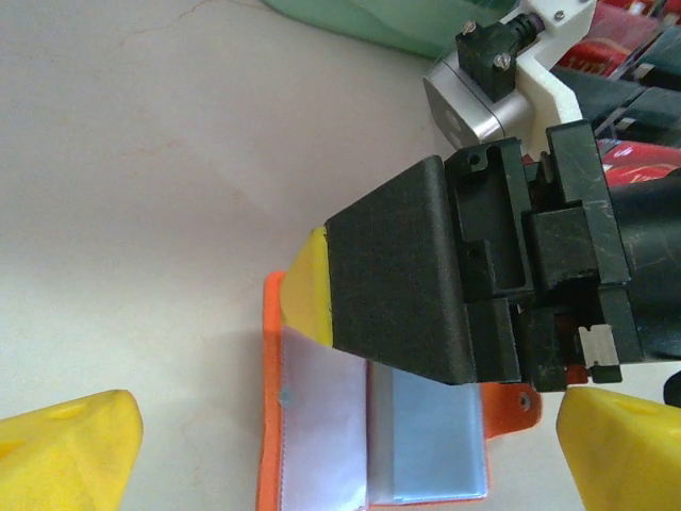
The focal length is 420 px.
The z-distance from the camera to pixel x=371, y=395 is 8.4 in.
Out of pixel x=452, y=253 and pixel x=261, y=483, the one further from the camera is pixel x=261, y=483.
Seen from the camera, pixel x=40, y=142 lies at a depth of 7.9 in.
The distance from the camera to pixel x=205, y=193 is 8.7 in.
Looking through the camera, pixel x=201, y=371 is about 7.7 in away.
The range from the camera to pixel x=568, y=266 is 3.8 in.
As the crow flies, pixel x=201, y=371 to pixel x=205, y=193 is 3.6 in.
The direct distance between pixel x=40, y=142 and pixel x=261, y=483 works out to 7.6 in.
